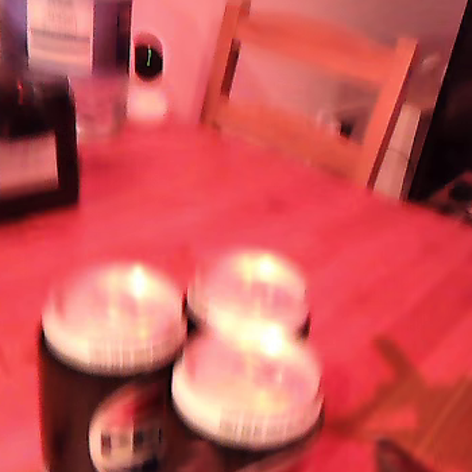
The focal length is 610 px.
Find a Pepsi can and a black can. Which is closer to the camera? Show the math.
Pepsi can: pixel (250, 287), depth ≈ 29.3 cm
Black can: pixel (247, 389), depth ≈ 22.6 cm
Comparison: 22.6 < 29.3
Closer: black can
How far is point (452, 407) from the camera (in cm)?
43.3
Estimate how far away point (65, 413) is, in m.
0.257
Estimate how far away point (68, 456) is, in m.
0.270
